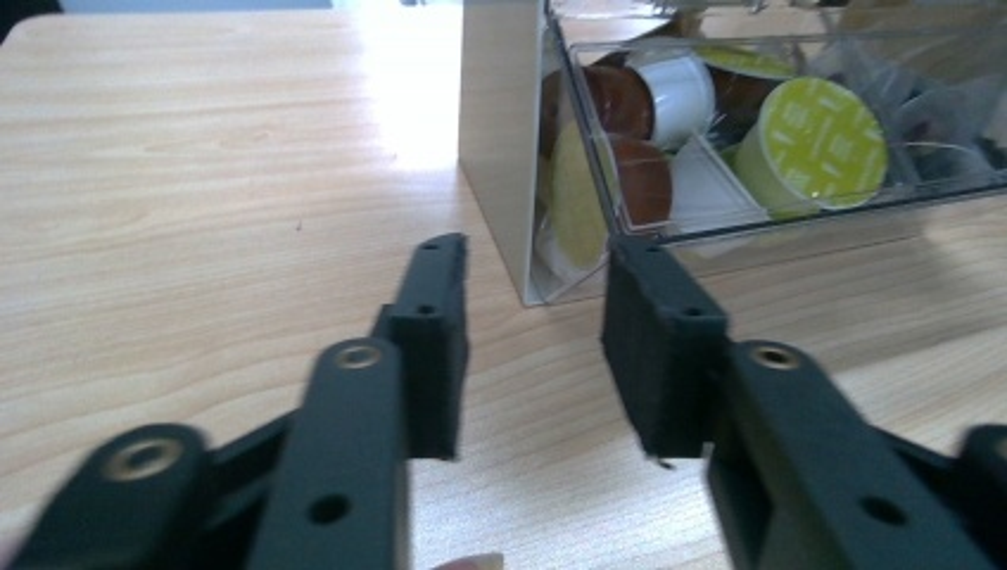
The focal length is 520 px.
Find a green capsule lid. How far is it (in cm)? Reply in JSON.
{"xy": [820, 141], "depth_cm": 19.2}
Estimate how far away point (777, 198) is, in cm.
18.6
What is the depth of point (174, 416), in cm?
19.2
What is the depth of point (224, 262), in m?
0.24
